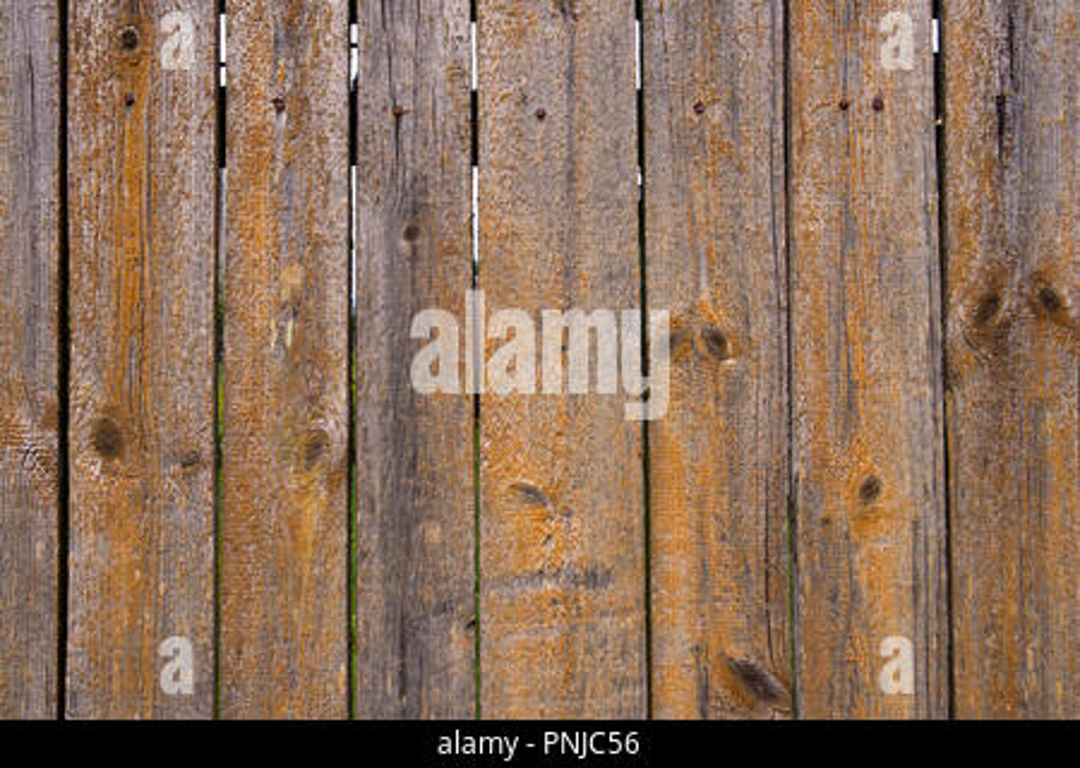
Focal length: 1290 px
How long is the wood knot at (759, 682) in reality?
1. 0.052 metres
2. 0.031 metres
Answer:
1
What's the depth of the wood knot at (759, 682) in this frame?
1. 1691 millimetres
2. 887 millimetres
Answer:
2
